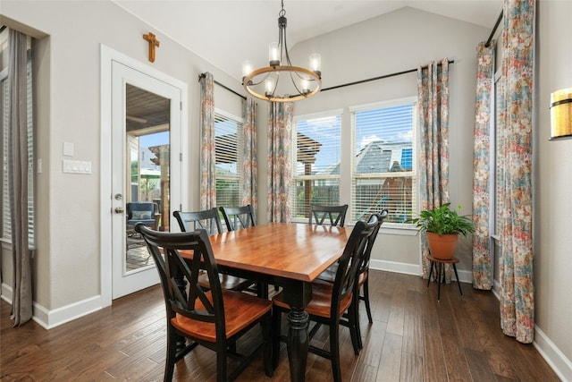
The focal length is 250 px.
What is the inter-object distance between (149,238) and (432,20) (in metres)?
4.21

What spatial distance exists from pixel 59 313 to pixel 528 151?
3977 millimetres

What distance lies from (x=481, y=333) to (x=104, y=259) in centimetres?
344

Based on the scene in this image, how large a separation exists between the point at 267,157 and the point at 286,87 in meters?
1.33

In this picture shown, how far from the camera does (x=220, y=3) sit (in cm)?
311

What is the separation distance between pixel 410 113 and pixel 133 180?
3668 millimetres

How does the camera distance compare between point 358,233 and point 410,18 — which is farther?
point 410,18

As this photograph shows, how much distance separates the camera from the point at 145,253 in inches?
114

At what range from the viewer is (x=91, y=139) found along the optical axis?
2346 millimetres

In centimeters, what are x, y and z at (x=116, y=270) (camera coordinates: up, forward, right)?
(-82, 256, -175)

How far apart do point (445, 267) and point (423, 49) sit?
291cm

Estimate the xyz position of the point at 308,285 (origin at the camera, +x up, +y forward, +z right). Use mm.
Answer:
(-483, 1264, 116)

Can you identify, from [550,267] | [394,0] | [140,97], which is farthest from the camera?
[394,0]

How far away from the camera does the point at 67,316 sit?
2.16 m

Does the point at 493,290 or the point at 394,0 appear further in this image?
the point at 394,0

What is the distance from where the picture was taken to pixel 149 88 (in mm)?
2879

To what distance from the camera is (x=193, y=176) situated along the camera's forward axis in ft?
11.5

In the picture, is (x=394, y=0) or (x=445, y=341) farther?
(x=394, y=0)

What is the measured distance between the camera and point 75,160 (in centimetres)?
223

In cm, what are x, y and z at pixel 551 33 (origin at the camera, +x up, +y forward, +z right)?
(108, 171, 183)

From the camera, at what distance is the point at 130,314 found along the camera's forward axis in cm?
230

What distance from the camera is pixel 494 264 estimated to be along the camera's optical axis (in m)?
2.93

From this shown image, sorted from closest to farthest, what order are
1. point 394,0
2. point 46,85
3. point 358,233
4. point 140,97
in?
point 358,233 → point 46,85 → point 140,97 → point 394,0
